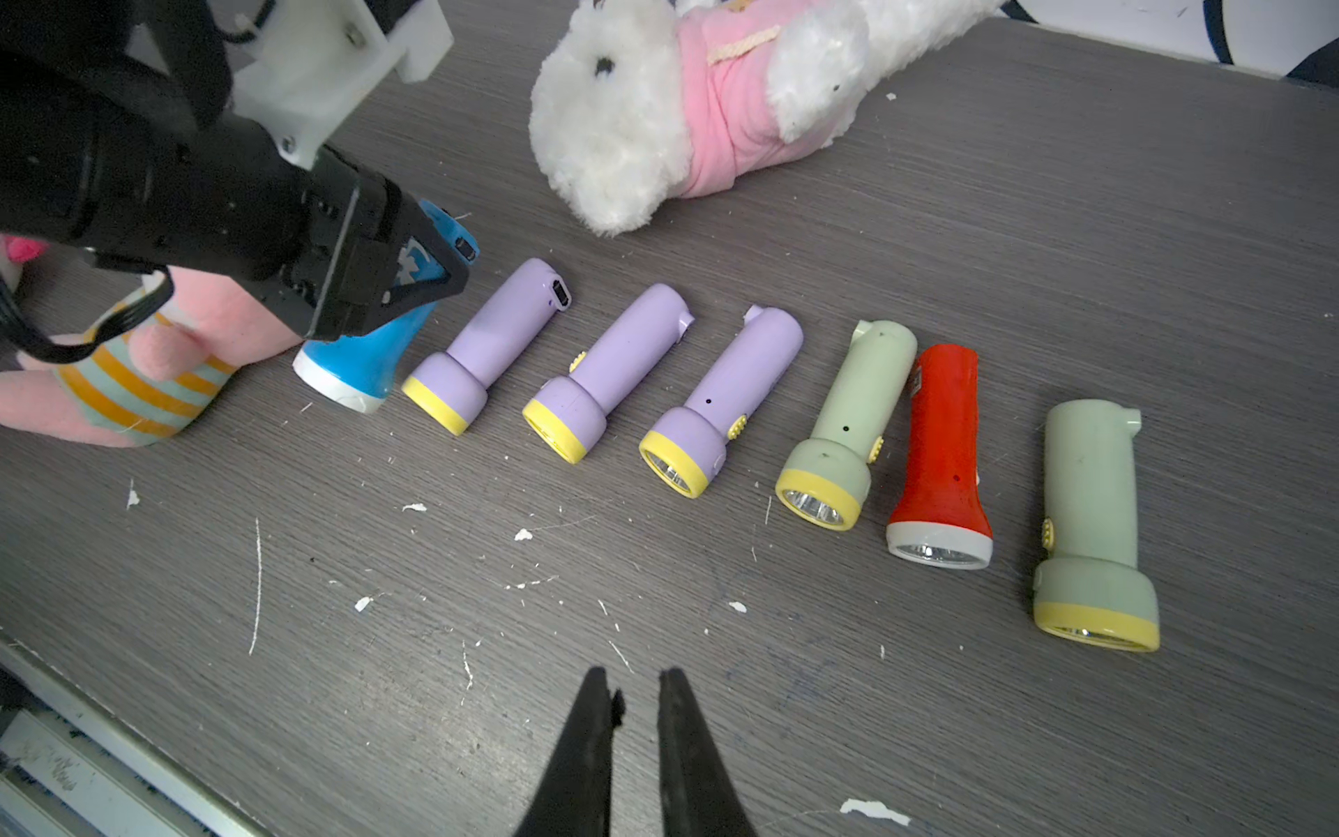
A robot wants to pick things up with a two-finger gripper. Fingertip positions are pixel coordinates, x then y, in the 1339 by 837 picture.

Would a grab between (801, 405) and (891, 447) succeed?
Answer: Yes

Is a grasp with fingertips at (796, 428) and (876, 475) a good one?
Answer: Yes

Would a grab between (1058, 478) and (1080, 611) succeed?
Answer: No

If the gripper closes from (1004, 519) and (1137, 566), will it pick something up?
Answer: Yes

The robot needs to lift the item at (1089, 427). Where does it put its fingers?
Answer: [[996, 494], [1140, 544]]

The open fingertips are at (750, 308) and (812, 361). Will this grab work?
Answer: No

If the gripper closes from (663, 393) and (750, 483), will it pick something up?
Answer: Yes

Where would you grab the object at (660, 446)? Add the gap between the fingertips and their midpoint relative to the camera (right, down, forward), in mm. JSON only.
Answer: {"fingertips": [[691, 378], [764, 435]], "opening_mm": 57, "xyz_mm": [52, -9, 295]}

